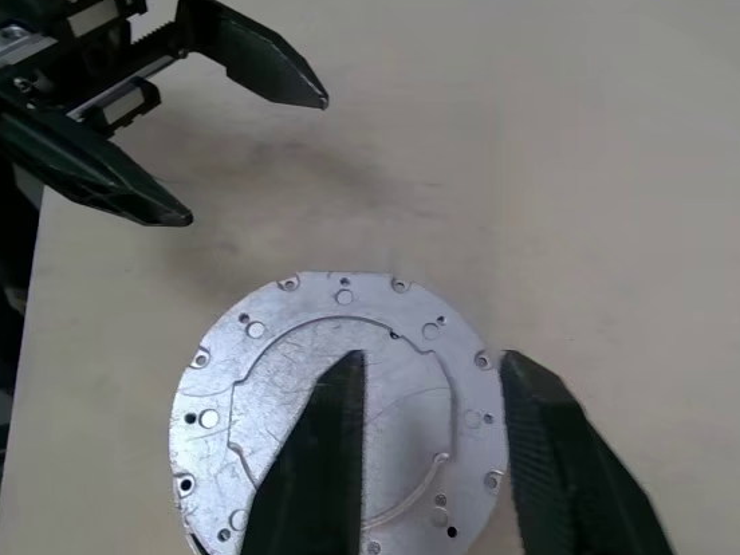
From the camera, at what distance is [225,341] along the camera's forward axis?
0.150 m

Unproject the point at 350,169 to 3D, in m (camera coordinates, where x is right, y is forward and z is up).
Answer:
(-0.010, 0.276, 0.055)

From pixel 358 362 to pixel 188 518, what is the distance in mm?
80

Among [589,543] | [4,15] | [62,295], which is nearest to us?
[589,543]

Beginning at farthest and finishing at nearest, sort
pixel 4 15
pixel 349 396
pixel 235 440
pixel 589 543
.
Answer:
pixel 4 15 → pixel 235 440 → pixel 349 396 → pixel 589 543

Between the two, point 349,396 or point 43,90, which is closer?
point 349,396

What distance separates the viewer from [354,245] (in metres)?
0.245

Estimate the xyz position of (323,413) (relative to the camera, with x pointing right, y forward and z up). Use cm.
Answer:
(-0.7, 7.9, -2.0)

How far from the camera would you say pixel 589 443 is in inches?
2.85

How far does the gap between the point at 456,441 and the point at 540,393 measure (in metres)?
0.057

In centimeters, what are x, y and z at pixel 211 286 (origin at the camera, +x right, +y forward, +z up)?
(-6.7, 22.7, -0.4)

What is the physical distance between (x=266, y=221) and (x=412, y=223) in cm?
6.9

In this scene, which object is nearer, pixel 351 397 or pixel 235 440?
pixel 351 397

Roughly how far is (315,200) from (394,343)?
0.133 meters

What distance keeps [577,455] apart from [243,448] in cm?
9.1

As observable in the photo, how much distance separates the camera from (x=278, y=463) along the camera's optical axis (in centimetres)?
7.1

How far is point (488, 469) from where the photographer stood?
0.430 feet

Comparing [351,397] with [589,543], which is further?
[351,397]

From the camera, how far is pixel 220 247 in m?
0.241

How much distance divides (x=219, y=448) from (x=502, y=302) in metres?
0.134

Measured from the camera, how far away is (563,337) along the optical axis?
21.4 cm

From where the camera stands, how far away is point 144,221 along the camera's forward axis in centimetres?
16.5

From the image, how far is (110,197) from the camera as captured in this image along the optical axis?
162 millimetres
